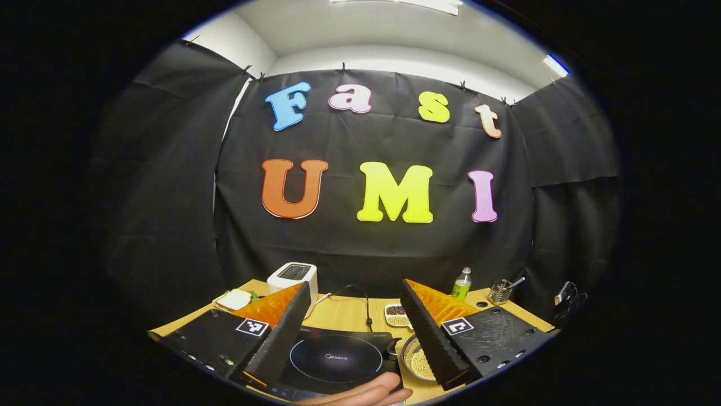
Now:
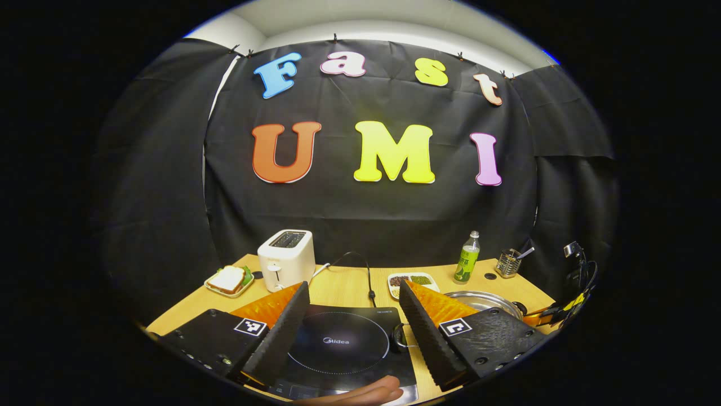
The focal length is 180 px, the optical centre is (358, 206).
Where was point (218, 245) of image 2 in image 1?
[225, 269]
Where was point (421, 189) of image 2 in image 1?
[419, 227]
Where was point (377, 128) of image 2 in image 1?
[380, 169]
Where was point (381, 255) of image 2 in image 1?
[379, 288]
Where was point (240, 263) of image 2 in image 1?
[246, 287]
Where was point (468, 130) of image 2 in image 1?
[467, 168]
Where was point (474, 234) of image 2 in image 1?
[466, 270]
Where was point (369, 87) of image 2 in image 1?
[374, 125]
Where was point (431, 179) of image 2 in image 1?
[429, 219]
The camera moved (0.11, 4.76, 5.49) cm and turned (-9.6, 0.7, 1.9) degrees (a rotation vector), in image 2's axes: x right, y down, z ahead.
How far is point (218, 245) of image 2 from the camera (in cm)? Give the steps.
Same point in image 1: (225, 269)
Lens distortion: too large to triangulate
Depth by eye ≈ 65.7 cm
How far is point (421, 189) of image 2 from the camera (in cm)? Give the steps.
Same point in image 1: (419, 227)
Lens distortion: small
Without the rotation = (419, 227) rotated by (9.6, -0.7, -1.9) degrees = (416, 195)
Shift in y = 195 - 189 = 6 px, too small to triangulate
Depth by eye ≈ 69.1 cm
